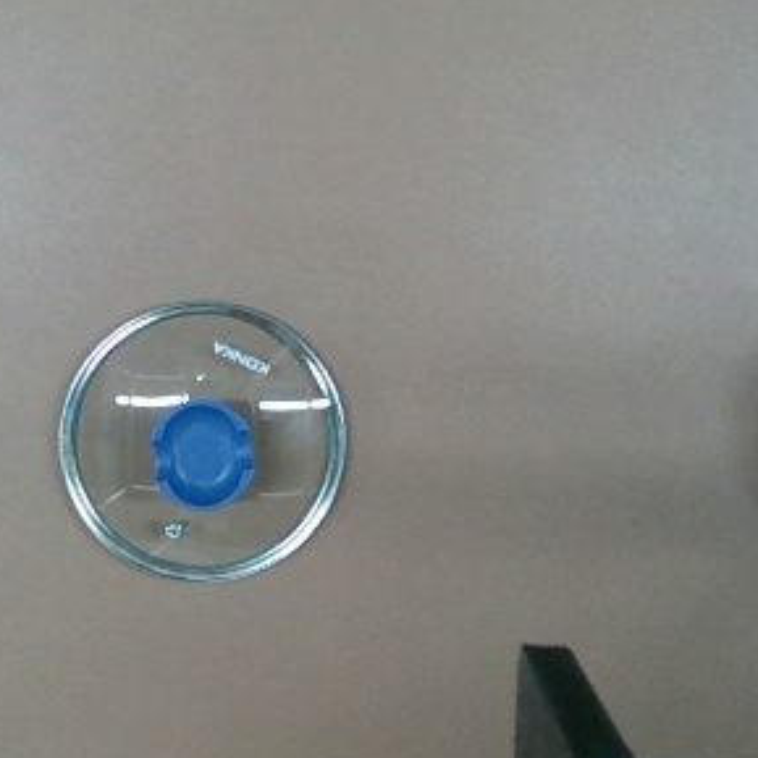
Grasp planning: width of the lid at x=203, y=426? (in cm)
17.2 cm, roughly.
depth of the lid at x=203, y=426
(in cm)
About 56.9 cm.
